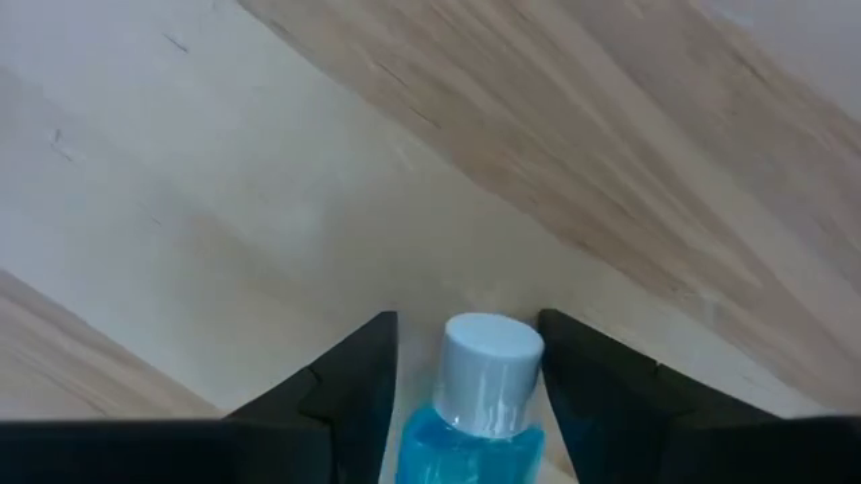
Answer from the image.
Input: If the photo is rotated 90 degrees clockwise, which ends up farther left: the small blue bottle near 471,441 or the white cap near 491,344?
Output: the small blue bottle
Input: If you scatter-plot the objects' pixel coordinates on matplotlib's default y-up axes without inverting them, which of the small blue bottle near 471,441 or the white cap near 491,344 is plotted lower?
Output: the white cap
